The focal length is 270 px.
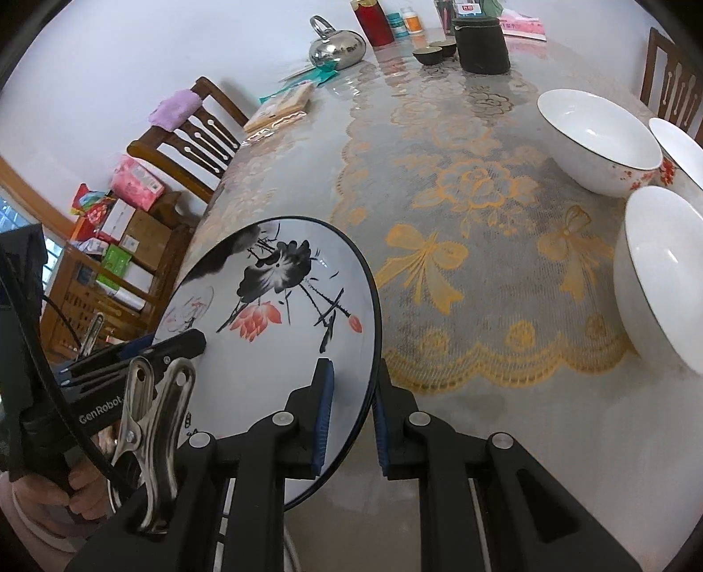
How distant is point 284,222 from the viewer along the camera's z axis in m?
0.168

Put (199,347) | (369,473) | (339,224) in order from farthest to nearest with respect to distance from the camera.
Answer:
1. (339,224)
2. (199,347)
3. (369,473)

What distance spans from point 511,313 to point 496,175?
13.6cm

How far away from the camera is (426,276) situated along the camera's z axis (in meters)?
0.195

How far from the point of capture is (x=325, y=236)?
0.150m

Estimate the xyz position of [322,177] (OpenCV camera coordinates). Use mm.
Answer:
(-34, -129, 305)

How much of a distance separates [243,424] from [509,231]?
0.228 m

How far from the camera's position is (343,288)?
14.0 centimetres

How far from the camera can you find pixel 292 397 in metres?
0.091

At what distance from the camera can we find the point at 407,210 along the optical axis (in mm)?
231

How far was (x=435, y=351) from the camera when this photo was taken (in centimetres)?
16.8

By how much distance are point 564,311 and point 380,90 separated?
0.438 meters

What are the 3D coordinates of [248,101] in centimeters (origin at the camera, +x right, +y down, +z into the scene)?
(-43.1, -77.6, 89.0)

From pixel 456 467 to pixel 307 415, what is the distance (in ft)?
0.163

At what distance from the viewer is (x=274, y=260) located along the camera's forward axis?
6.91 inches

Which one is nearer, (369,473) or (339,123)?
(369,473)

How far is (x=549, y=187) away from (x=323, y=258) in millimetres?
209

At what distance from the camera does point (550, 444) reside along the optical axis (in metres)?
0.109

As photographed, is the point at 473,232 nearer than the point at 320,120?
Yes

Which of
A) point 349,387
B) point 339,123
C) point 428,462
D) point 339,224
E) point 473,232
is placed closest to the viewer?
point 428,462

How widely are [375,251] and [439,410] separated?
0.133m

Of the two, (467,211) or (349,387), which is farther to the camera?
(467,211)

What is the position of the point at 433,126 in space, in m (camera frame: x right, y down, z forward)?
(0.098, -0.193, 0.279)
